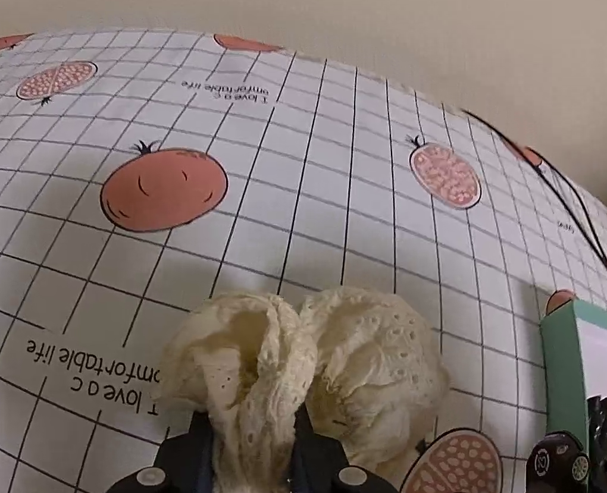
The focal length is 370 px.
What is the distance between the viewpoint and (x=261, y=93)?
0.261 meters

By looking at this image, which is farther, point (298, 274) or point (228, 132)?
point (228, 132)

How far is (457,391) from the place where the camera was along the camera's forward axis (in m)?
0.163

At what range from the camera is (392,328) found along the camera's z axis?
120 millimetres

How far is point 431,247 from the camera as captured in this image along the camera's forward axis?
212 mm

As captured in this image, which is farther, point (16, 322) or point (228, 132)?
point (228, 132)

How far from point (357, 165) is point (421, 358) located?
15.1 centimetres

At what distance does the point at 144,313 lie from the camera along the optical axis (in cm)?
14.7

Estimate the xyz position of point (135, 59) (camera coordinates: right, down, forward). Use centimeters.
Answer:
(-13.6, -17.2, 26.9)

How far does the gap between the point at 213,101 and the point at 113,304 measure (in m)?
0.166

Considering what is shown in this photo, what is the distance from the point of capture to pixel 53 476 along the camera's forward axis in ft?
0.316

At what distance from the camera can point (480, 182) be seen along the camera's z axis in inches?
10.67

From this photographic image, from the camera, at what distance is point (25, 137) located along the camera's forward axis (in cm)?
19.4

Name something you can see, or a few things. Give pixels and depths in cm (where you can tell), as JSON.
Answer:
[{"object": "cream lace cloth", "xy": [300, 375]}, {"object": "tablecloth", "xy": [9, 203], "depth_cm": 16.2}]

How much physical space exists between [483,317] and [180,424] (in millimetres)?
172

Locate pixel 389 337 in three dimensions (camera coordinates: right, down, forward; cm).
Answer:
(2.9, 3.0, 11.8)

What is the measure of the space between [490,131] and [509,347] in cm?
24.2

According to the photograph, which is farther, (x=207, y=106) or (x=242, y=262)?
(x=207, y=106)
